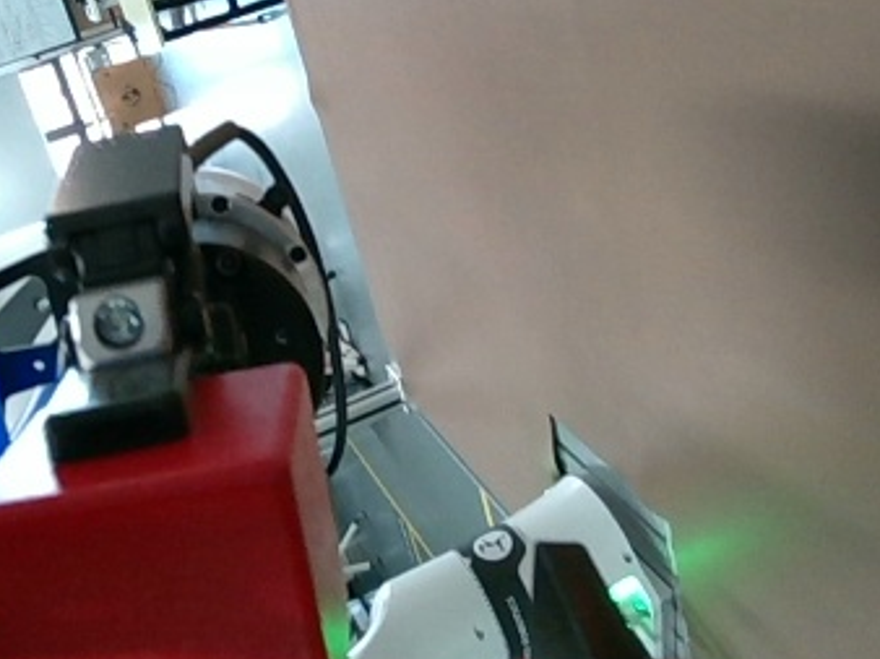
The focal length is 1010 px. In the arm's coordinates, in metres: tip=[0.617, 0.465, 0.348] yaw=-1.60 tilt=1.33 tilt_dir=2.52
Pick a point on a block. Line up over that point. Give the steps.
Block: pixel (152, 597)
Where the gripper would land: (247, 563)
Gap right in the picture ≈ -0.002 m
Gap up in the picture ≈ 0.001 m
Picture right, in the arm's axes = (cos(yaw), sin(yaw)) = (cos(-1.60), sin(-1.60)) = (-0.029, -1.000)
Picture up, in the arm's axes = (-sin(yaw), cos(yaw)) = (1.000, -0.029)
Move = gap right × picture right + gap up × picture up = -0.002 × (-0.029, -1.000) + 0.001 × (1.000, -0.029) = (0.001, 0.002) m
Target = tip + move = (0.617, 0.465) + (0.001, 0.002) = (0.618, 0.467) m
Length of the move = √(0.001² + 0.002²) = 0.002 m
Lined up already (within 0.02 m)? 0.002 < 0.02, so yes
